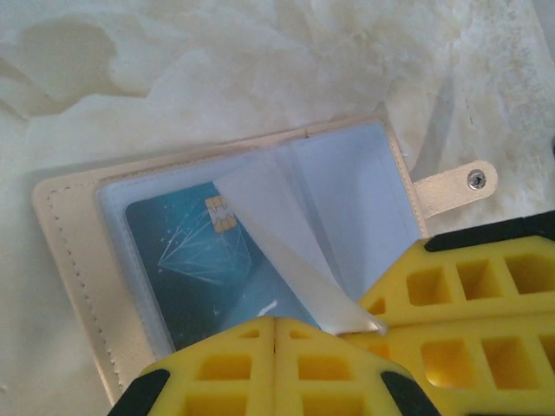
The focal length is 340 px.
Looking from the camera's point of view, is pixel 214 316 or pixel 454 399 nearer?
pixel 454 399

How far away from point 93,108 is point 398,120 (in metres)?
0.161

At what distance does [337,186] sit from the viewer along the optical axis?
154mm

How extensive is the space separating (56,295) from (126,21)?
8.8cm

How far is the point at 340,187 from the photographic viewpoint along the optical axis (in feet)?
0.507

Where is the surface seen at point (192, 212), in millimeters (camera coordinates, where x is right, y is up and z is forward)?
(-25, -1, 110)

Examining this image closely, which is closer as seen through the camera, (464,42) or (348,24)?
(348,24)

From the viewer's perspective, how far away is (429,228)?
0.635ft

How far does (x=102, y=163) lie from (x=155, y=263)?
0.033 m

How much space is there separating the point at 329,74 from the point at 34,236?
0.142 meters

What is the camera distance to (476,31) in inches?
11.90

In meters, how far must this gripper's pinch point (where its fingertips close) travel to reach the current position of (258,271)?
0.029

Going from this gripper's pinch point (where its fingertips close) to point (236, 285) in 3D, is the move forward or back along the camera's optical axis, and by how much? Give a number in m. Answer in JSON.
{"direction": "forward", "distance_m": 0.019}

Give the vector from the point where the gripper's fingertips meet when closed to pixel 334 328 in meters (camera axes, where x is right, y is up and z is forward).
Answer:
(0.017, 0.001, 0.002)

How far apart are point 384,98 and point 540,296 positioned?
0.144 meters

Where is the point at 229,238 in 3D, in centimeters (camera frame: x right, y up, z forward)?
(-1.4, -0.9, 11.5)

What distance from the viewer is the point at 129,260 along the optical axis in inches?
3.82

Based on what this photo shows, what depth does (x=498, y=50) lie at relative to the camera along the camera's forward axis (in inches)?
12.91

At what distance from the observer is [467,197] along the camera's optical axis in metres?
0.195

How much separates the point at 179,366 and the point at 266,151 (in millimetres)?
89

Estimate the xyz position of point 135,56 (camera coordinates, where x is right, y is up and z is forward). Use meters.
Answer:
(-0.045, 0.050, 0.111)

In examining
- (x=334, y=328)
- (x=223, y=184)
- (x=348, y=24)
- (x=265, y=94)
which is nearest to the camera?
(x=334, y=328)

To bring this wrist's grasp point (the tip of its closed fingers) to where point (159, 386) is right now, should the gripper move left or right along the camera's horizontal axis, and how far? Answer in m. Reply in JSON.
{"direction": "left", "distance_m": 0.020}

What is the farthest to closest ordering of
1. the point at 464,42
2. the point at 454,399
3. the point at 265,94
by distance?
the point at 464,42, the point at 265,94, the point at 454,399

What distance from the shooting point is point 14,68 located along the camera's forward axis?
0.090 m

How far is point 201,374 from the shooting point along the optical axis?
67mm
